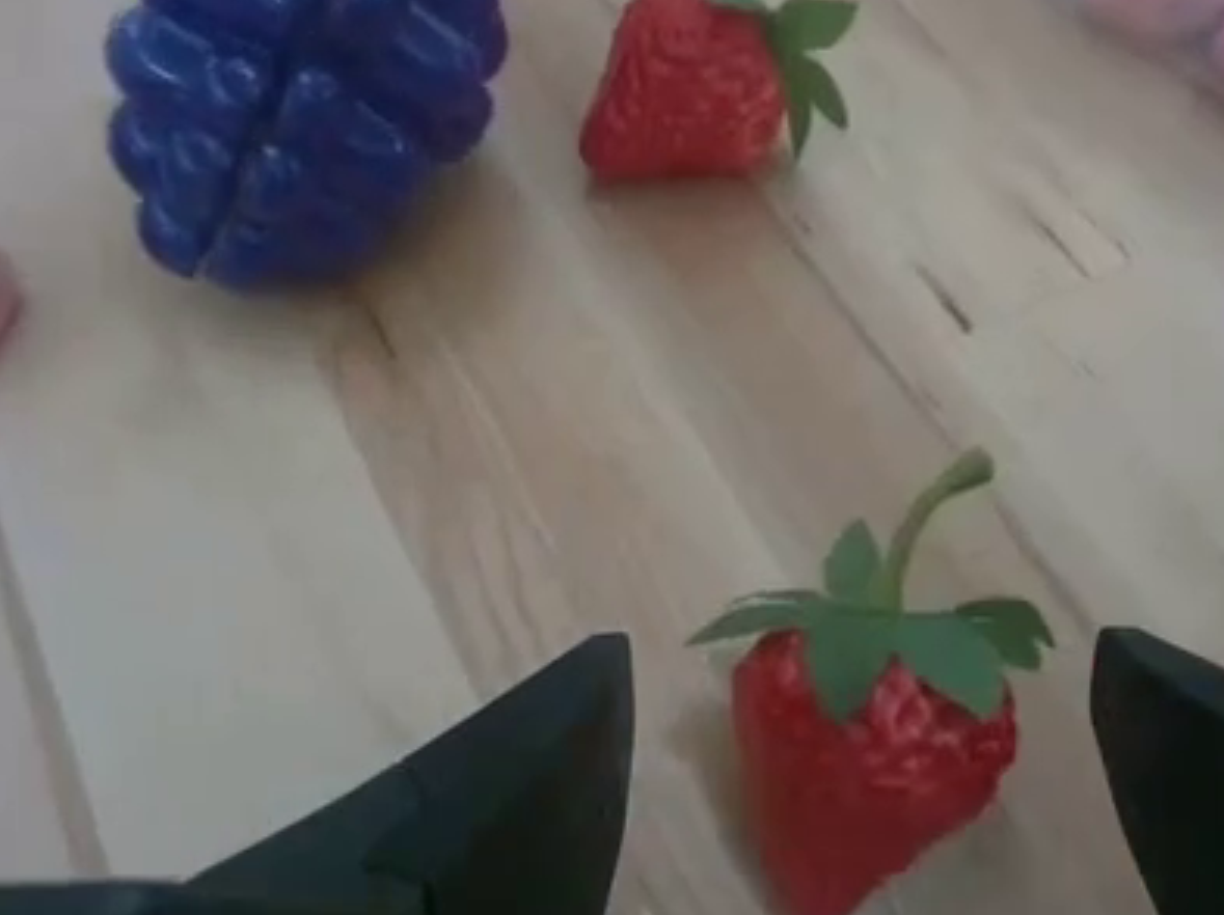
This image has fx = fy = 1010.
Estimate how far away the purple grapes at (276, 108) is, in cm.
13.4
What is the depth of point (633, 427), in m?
0.150
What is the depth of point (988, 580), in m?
0.146
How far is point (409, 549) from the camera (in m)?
0.137
